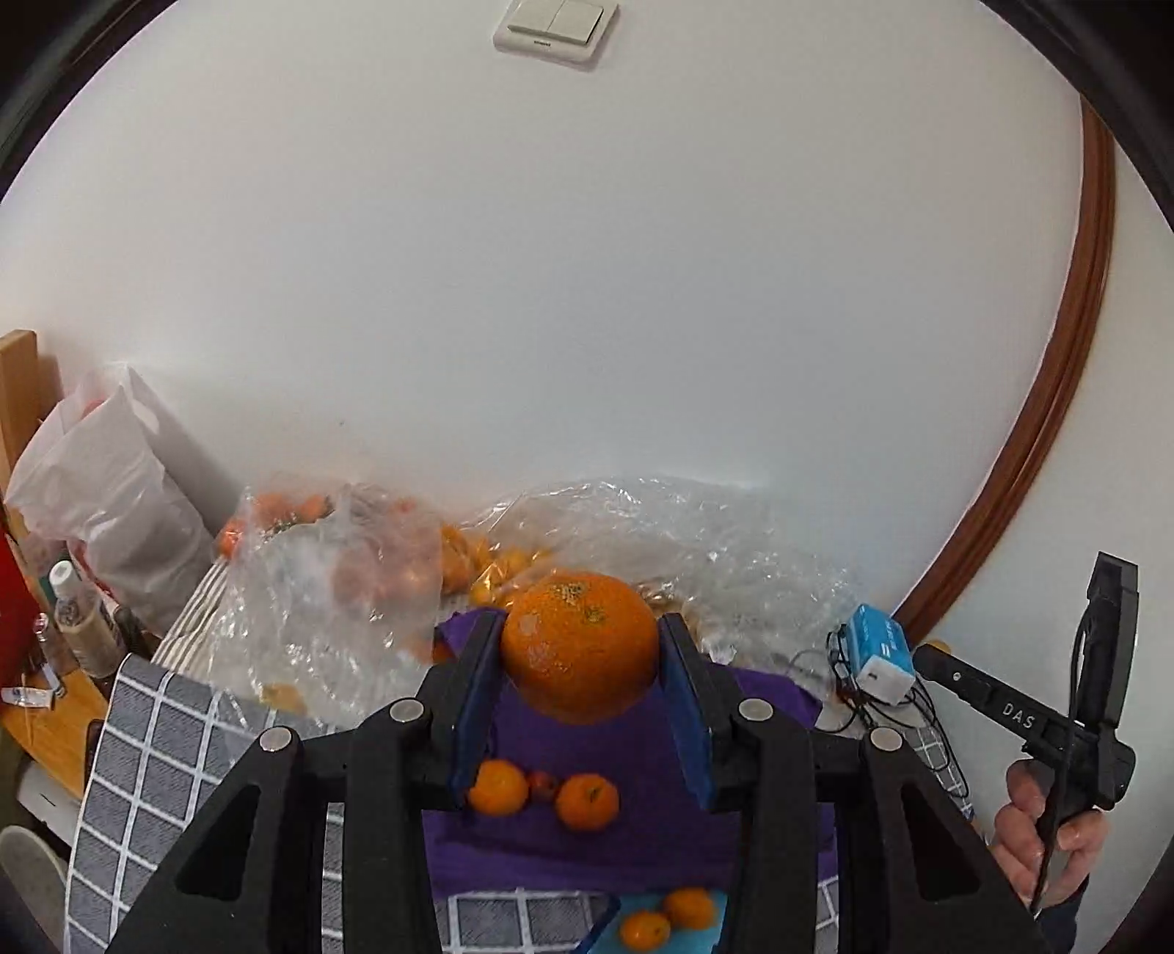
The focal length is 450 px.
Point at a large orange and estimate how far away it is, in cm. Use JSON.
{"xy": [580, 634], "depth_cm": 10.4}
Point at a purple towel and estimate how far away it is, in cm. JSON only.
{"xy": [662, 842], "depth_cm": 25.9}
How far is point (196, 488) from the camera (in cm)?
40.5
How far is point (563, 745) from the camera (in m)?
0.31
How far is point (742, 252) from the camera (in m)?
0.35
